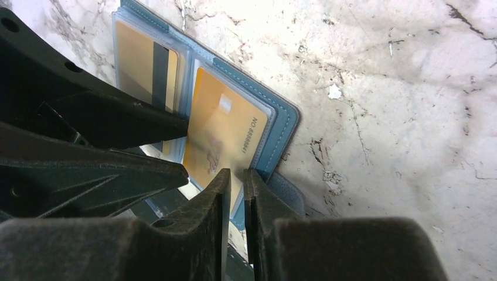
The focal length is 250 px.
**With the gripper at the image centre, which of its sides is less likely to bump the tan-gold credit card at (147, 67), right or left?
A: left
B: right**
B

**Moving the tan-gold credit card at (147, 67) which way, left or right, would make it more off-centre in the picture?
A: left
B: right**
A

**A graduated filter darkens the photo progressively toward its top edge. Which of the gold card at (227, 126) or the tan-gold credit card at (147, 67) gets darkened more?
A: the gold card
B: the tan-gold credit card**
B

